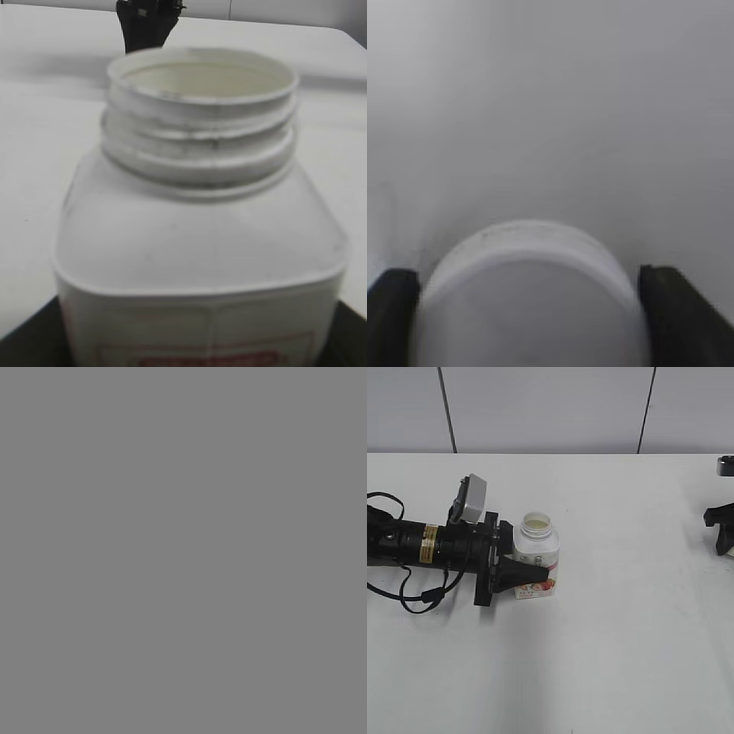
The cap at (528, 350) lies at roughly 10.3 centimeters from the camera.
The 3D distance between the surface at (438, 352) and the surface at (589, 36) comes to 5.7 centimeters.
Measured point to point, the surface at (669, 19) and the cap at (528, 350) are 5.9 centimeters apart.
